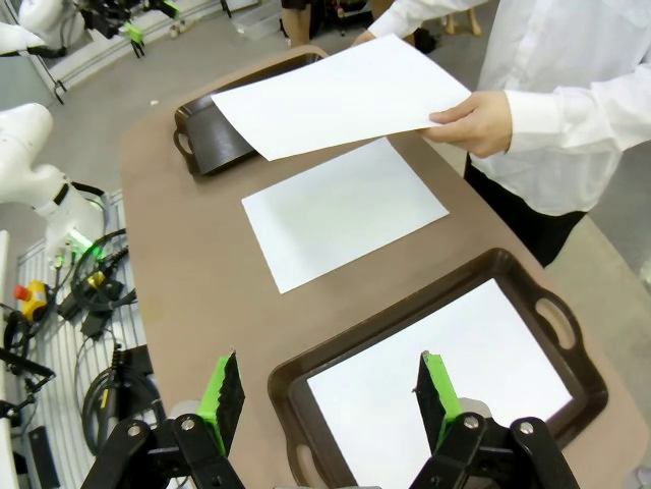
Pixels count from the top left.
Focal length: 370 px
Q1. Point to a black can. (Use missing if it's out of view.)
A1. missing

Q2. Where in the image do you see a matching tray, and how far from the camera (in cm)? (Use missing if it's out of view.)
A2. <387, 319>, 48.0 cm

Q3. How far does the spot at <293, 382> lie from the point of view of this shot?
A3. 46.5 cm

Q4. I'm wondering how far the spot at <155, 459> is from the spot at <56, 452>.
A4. 83.5 cm

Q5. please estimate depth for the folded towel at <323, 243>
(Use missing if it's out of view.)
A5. missing

